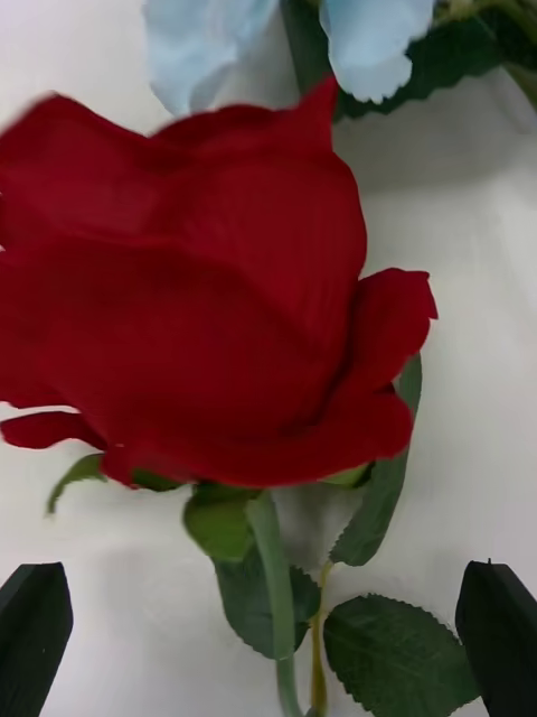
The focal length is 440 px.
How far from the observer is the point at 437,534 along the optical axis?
0.434 ft

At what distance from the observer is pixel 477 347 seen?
129 mm

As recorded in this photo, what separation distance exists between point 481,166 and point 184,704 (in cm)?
18.3

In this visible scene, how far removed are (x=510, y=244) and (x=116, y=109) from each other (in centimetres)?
11.9

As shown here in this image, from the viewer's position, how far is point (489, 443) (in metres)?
0.131

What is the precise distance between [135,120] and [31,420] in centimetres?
8.5

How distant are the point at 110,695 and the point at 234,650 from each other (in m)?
0.040

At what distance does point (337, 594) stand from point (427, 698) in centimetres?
3.7

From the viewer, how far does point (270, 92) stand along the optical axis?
12.2 cm

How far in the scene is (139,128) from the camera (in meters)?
0.121

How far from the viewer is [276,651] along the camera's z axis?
10.8cm

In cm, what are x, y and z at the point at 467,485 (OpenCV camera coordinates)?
(6.1, 3.8, 13.2)

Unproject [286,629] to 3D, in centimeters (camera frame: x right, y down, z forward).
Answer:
(0.5, 6.6, 10.6)

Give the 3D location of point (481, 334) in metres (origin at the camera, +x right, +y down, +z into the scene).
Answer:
(0.064, -0.007, 0.129)

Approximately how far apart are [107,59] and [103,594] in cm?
15.2

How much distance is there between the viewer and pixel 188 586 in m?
0.130

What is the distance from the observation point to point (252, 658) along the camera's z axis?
132mm

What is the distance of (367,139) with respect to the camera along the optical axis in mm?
124
